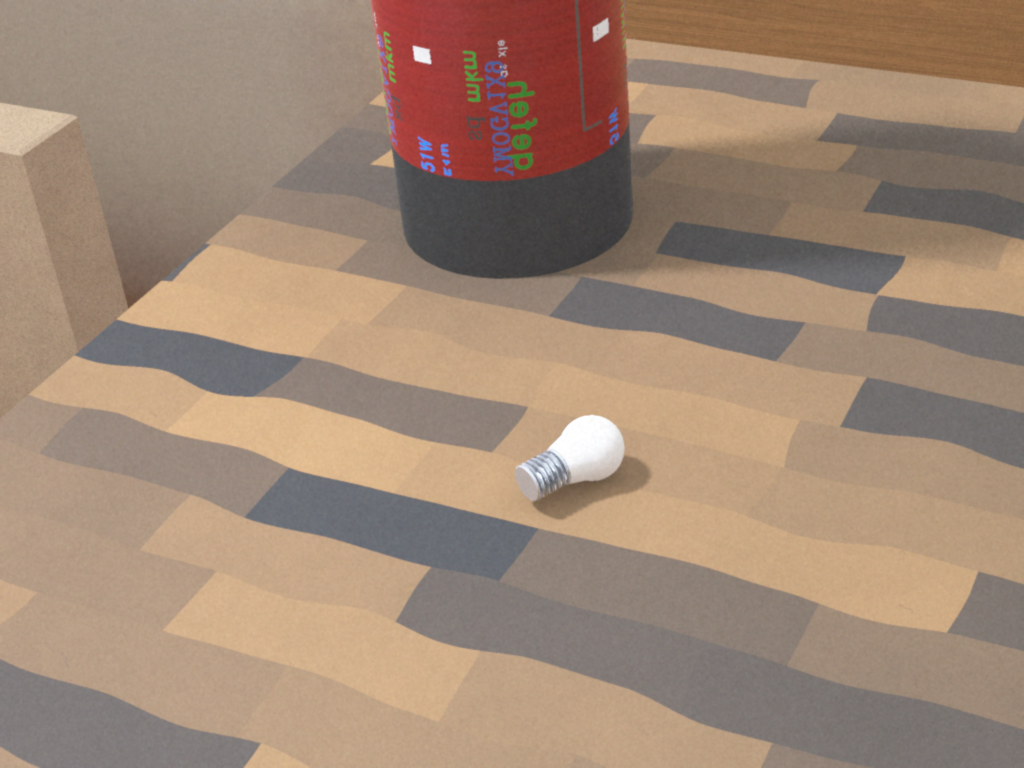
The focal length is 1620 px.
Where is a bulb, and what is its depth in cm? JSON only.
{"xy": [573, 458], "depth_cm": 47.4}
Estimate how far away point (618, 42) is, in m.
0.560
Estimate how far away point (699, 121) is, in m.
0.671
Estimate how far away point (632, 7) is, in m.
3.010
